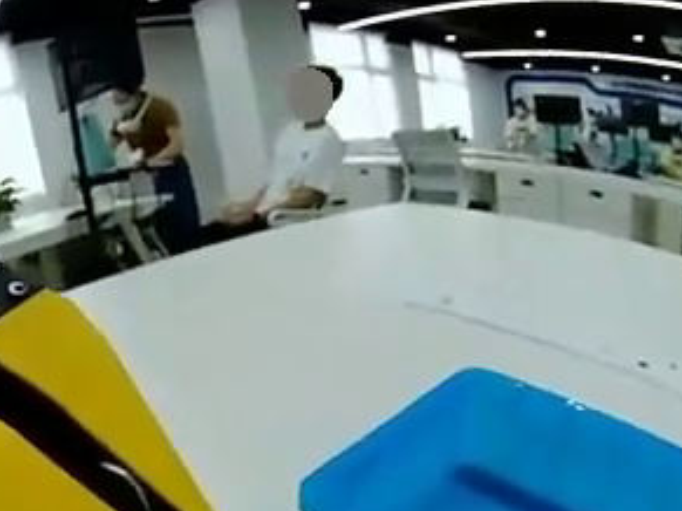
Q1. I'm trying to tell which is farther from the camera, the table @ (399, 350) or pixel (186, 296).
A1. Pixel (186, 296), by depth.

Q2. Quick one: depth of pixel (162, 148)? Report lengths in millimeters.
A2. Estimated at 2419 mm.

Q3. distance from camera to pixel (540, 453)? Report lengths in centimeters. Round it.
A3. Maybe 21 cm.

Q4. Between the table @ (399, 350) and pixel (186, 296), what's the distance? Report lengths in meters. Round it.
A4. They're about 0.28 m apart.

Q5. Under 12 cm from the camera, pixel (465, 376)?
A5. No

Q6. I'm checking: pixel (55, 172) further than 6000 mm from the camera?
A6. No

